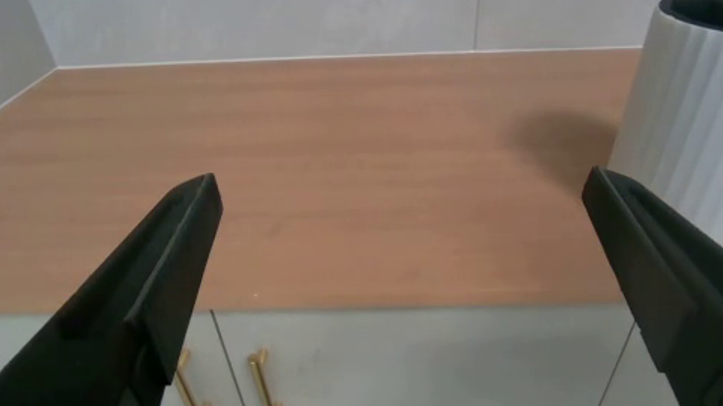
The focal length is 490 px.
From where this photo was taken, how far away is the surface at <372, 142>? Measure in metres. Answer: roughly 0.621 metres
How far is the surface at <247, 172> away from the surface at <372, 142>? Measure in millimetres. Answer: roughly 159 millimetres
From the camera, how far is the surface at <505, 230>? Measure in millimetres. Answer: roughly 466 millimetres
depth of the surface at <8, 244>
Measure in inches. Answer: roughly 18.9 inches
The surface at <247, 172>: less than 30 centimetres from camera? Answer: no
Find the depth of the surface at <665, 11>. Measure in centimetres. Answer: roughly 38.0 centimetres
